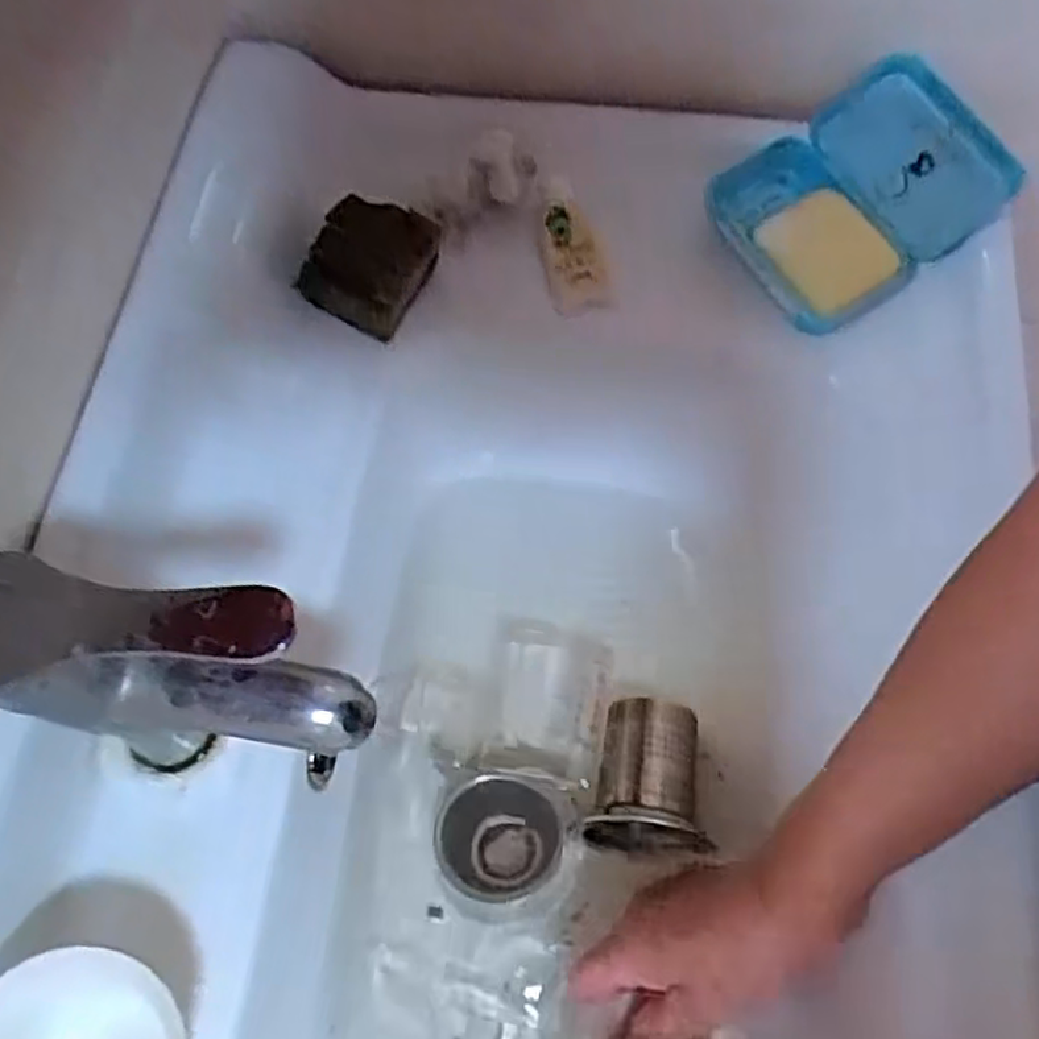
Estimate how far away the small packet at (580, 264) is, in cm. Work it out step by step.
Endpoints: (557, 200), (586, 310)
Real size ≈ 6.6 cm
Size in pixels = √((586 - 557)² + (310 - 200)²) = 114 px
Focal length ≈ 950 px
Depth = focal length × real size / size in pixels = 950 × 6.6 / 114 = 55.0 cm
